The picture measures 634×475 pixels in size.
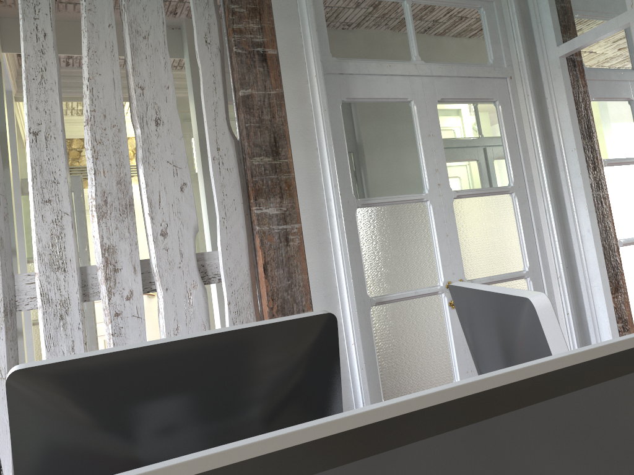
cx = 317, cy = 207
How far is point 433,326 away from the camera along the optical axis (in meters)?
2.37

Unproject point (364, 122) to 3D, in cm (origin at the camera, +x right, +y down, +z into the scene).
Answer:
(21, -37, 238)

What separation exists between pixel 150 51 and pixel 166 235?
0.69 meters

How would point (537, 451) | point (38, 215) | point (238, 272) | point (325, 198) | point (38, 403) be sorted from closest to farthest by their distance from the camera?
point (537, 451) → point (38, 403) → point (38, 215) → point (238, 272) → point (325, 198)

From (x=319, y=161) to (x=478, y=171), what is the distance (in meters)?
0.86

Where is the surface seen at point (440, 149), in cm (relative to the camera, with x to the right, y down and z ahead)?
(57, -26, 251)

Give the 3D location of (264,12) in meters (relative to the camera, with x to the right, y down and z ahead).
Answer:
(-0.21, -0.78, 2.19)

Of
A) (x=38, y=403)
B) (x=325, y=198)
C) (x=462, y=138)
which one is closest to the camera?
(x=38, y=403)

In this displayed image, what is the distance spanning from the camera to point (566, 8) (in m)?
2.68

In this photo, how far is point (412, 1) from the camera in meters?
2.59

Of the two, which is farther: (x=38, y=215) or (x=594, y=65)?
(x=594, y=65)

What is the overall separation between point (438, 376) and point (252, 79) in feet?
4.78

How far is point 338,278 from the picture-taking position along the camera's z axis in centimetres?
214

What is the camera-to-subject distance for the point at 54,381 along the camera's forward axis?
2.38 ft

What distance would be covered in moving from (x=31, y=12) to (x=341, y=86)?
1187 mm

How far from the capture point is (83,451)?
733 mm

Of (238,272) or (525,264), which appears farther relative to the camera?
(525,264)

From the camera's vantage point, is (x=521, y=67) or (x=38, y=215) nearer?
(x=38, y=215)

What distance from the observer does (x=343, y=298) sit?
84.0 inches

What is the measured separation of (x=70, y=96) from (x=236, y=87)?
2508 mm

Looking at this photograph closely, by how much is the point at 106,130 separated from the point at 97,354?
132cm

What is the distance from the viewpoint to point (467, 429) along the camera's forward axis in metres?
0.30

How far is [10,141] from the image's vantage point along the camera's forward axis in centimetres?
380
